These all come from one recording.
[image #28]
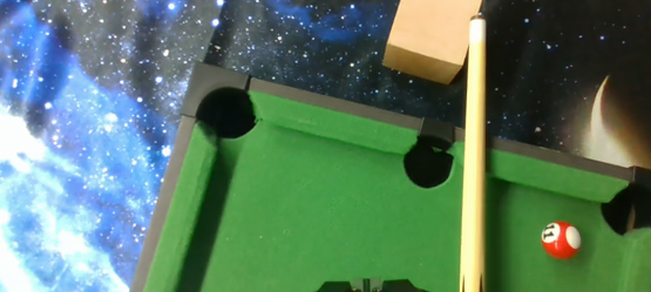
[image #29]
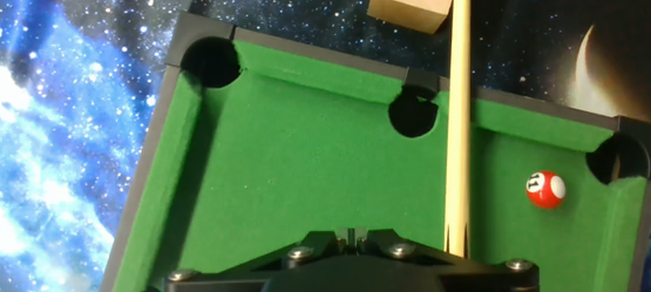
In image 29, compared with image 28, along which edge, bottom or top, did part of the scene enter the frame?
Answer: bottom
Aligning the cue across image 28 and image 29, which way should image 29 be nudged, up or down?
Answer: down
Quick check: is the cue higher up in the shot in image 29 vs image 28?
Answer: yes
